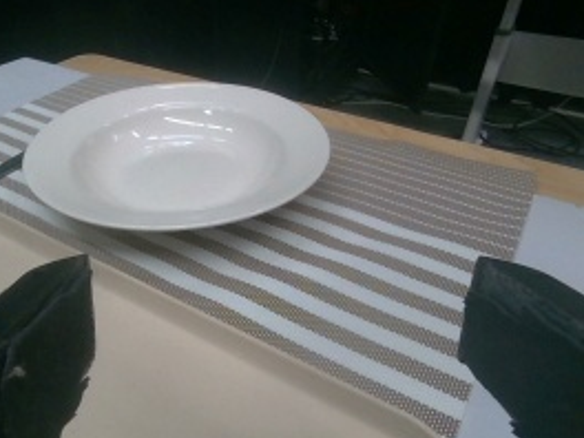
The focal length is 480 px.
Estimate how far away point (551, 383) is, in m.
0.07
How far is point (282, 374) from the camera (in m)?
0.23
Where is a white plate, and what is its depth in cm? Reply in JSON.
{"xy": [175, 155], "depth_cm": 38.2}
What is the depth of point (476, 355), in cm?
8.8
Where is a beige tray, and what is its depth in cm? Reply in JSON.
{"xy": [217, 436], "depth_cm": 20.6}
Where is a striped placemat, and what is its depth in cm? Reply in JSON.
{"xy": [335, 275], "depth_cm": 28.4}
